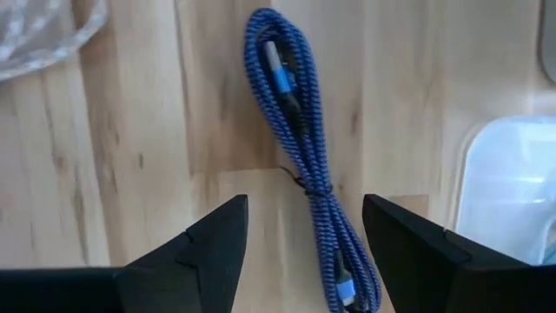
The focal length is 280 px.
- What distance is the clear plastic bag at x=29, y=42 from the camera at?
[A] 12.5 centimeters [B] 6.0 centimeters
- [A] 12.5 centimeters
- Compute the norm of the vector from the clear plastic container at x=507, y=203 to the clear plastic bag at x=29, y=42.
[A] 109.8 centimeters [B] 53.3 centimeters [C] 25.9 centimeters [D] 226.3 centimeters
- [C] 25.9 centimeters
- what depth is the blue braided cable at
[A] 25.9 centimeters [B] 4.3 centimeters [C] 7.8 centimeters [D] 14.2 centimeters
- [D] 14.2 centimeters
